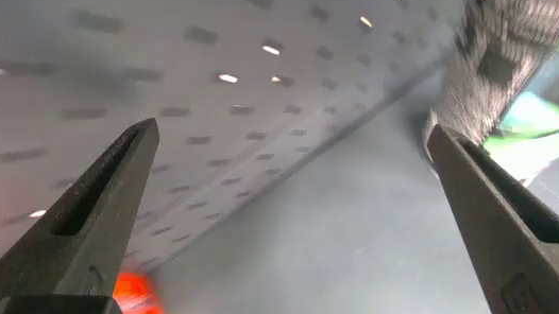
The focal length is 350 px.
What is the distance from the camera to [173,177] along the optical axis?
0.171 m

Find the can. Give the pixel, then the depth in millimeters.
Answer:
(531, 74), 118 millimeters

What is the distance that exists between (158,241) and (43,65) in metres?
0.133

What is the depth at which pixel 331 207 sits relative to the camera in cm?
22.5

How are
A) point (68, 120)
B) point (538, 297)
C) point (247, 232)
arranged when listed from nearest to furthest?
point (538, 297) < point (68, 120) < point (247, 232)

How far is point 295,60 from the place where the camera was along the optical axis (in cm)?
16.2

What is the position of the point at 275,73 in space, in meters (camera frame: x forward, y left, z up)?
(0.161, 0.002, 0.039)

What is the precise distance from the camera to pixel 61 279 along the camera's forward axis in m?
0.066

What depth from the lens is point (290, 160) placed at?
22.9 cm

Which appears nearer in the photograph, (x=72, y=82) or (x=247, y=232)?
(x=72, y=82)

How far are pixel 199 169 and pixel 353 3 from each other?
0.355 feet

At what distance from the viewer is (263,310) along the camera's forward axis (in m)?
0.203

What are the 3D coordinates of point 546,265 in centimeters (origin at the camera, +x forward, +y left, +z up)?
(7.5, -5.6, -2.3)

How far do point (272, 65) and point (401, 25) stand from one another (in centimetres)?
8.4

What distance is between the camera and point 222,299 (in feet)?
0.689

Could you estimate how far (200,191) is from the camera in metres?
0.194

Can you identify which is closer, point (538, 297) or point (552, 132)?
point (538, 297)

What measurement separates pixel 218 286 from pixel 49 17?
17.3 cm
